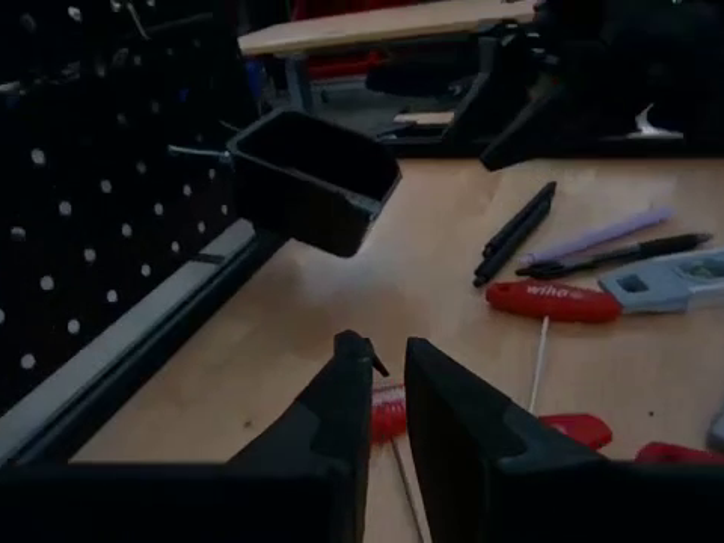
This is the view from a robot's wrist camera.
What distance separates the point at (412,512) from the camera in centimetres? Tell me briefly.
Answer:
Estimated at 22.1 cm.
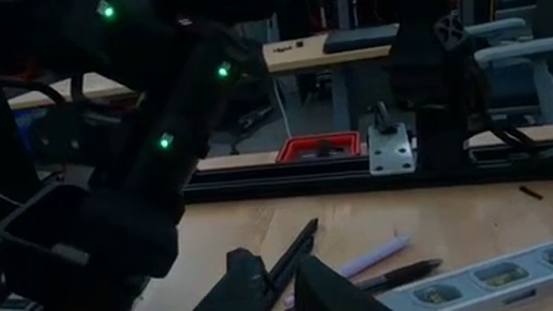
What distance separates the point at (357,78) from the camera in centimetres? Tell me briefly.
Answer:
Estimated at 217.0 cm.
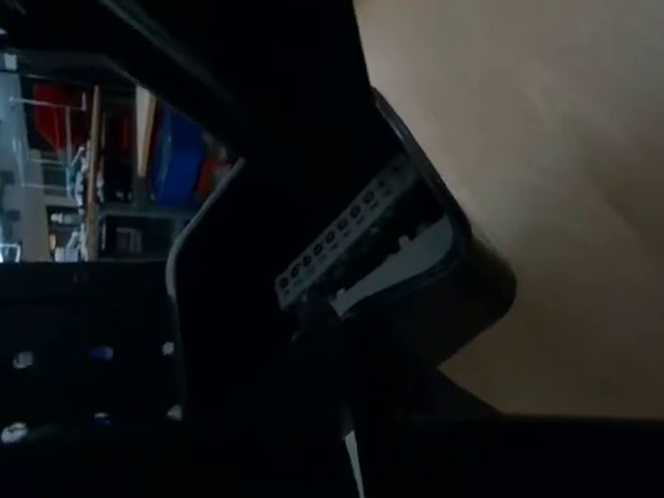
What distance separates the point at (443,76) from the camera in centimetres? Tell me briefly.
Answer:
Estimated at 20.9 cm.
